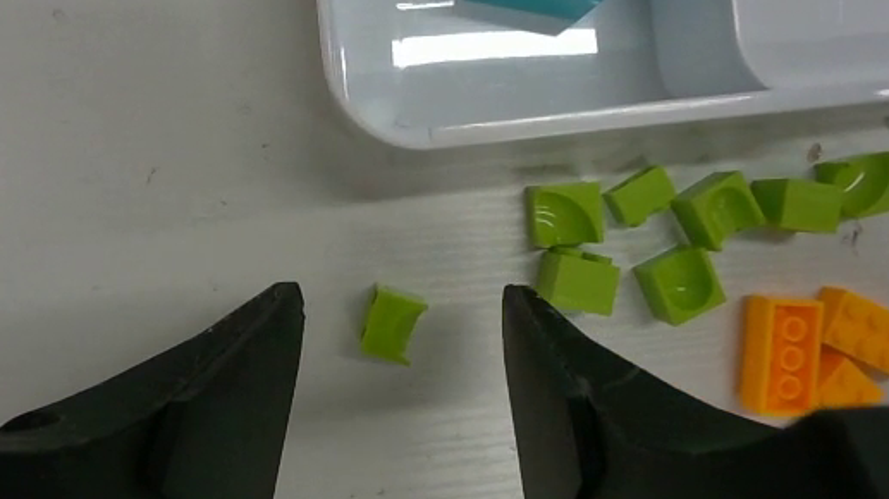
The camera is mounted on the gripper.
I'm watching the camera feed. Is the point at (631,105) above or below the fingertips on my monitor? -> Above
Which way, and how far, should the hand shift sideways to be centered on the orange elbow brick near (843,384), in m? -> 0.117 m right
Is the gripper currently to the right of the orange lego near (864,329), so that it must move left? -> No
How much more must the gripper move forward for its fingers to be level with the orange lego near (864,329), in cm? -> 1.1 cm
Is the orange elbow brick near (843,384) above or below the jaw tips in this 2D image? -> Below
